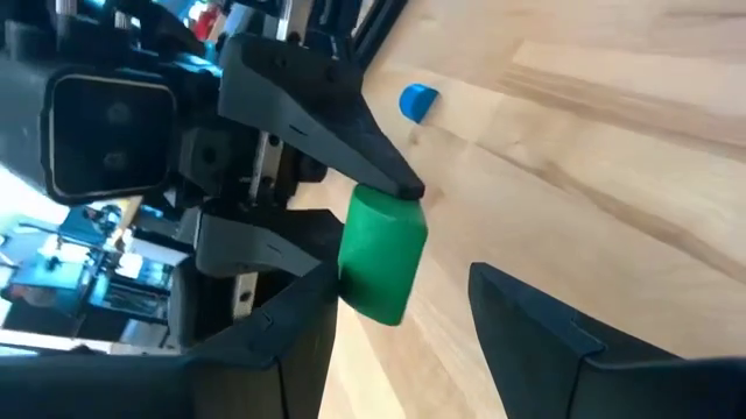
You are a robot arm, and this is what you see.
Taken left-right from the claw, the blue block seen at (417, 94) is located three centimetres right.
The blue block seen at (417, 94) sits thirty-eight centimetres from the camera.
